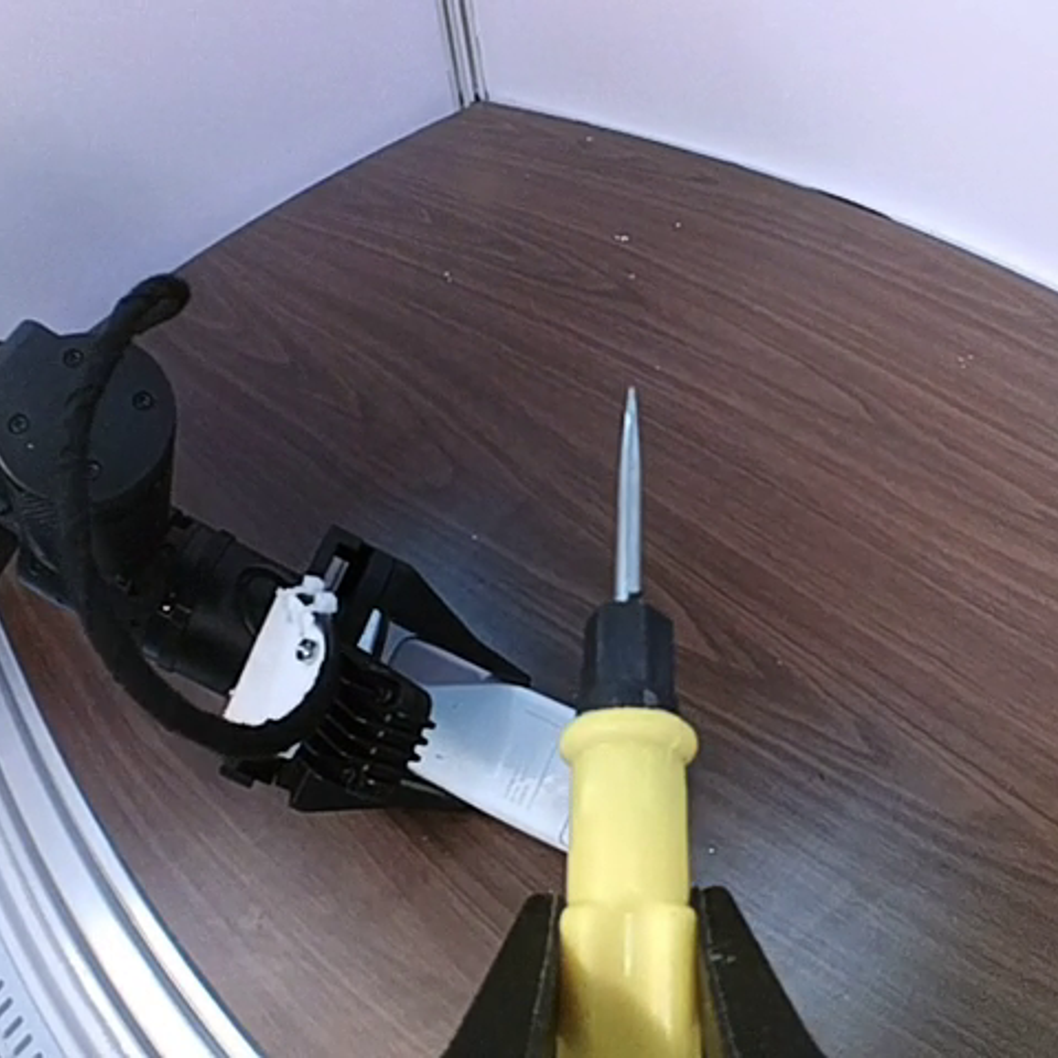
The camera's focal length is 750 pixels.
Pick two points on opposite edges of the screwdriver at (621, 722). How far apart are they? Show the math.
Physical size ≈ 1.4 cm
Edge pixels: (571, 722), (684, 722)
Apparent size = 684 - 571 = 113 px
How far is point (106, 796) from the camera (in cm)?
30.2
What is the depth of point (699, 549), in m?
0.38
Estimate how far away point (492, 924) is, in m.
0.27
